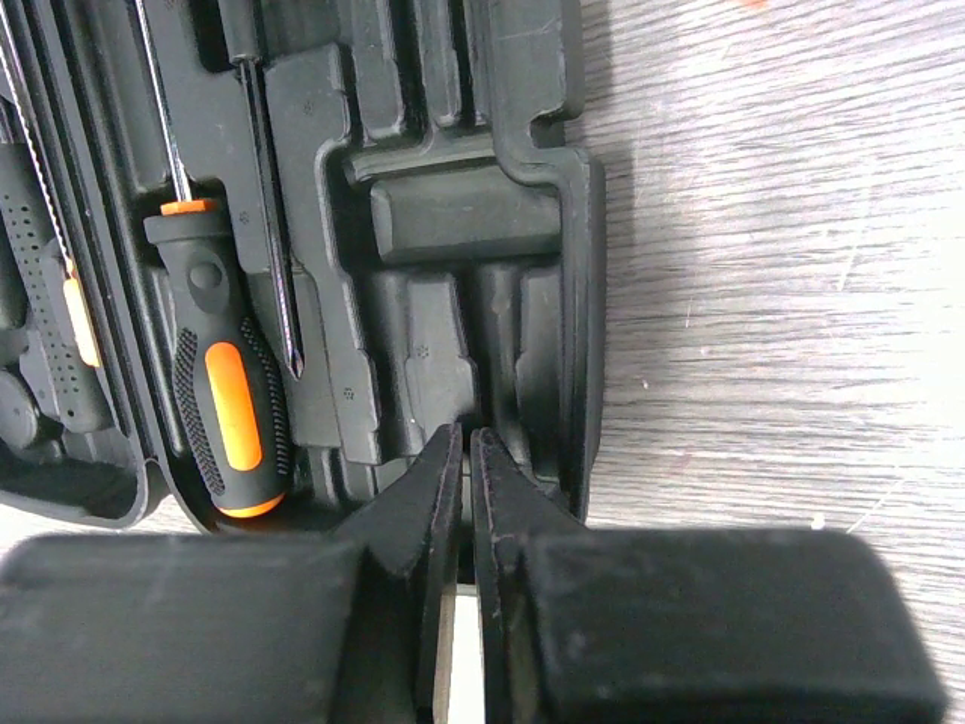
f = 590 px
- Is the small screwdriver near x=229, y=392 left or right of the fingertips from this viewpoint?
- Left.
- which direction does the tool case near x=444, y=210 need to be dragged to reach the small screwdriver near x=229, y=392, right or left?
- Left.
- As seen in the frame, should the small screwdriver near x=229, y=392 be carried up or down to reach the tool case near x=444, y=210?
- Up.
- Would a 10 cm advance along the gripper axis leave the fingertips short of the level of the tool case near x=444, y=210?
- No.
